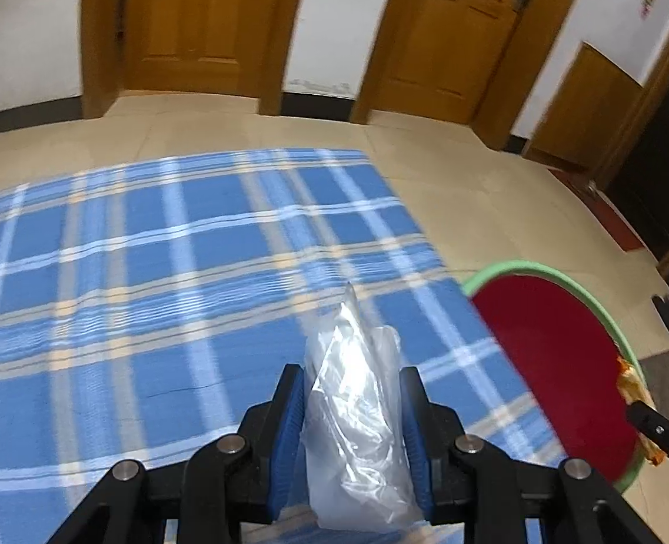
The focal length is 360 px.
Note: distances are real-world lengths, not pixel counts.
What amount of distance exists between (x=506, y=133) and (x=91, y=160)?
7.081 feet

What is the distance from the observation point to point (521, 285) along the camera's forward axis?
332mm

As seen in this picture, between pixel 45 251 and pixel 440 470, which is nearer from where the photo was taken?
pixel 440 470

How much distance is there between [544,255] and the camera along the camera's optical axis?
1.327 metres

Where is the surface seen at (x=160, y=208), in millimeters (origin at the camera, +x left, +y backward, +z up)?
(135, -254, 49)

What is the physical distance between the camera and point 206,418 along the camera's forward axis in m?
0.163

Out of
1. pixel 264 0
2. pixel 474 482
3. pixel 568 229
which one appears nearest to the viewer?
pixel 474 482

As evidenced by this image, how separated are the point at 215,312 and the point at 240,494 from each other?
0.153 m

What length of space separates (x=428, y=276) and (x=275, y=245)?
11.4 centimetres

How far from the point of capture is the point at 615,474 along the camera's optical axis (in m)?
0.213

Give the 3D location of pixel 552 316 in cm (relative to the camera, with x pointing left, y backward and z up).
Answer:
(-24.4, -35.0, -4.9)

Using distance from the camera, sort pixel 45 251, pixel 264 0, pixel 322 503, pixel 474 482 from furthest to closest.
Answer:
pixel 264 0
pixel 45 251
pixel 322 503
pixel 474 482

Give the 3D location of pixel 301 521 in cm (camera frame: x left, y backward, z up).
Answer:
(1.7, -13.8, -11.5)

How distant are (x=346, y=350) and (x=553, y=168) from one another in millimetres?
2606

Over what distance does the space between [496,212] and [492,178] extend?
1.055 feet

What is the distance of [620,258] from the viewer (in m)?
1.532

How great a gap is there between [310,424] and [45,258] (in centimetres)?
23.1

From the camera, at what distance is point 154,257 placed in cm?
22.3

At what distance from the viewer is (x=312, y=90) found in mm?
1555

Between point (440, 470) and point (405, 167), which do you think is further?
point (405, 167)

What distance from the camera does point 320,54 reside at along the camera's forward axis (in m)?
1.415

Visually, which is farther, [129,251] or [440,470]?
[129,251]

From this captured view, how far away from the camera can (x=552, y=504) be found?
0.056 m
